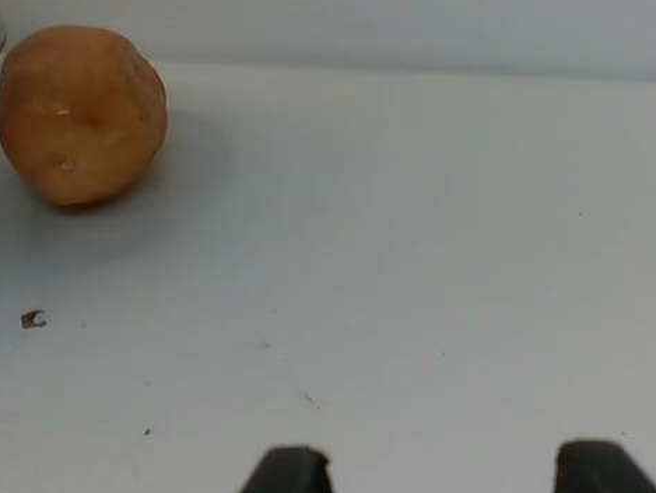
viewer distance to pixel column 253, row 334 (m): 0.420
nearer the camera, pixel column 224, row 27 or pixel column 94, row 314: pixel column 94, row 314
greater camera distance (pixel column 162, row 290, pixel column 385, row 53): pixel column 385, row 53
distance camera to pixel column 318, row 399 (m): 0.390
